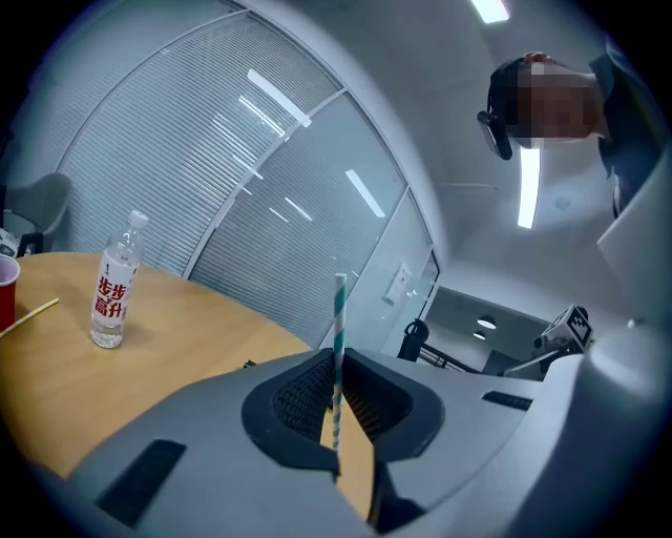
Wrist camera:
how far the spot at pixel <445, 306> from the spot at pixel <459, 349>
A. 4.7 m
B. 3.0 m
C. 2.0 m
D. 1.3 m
C. 2.0 m
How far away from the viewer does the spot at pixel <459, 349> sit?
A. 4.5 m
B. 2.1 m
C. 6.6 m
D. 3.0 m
A. 4.5 m
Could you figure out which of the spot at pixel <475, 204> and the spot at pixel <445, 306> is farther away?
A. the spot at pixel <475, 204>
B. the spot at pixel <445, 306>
B. the spot at pixel <445, 306>
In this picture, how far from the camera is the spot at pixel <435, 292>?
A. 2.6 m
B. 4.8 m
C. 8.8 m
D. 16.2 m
A. 2.6 m
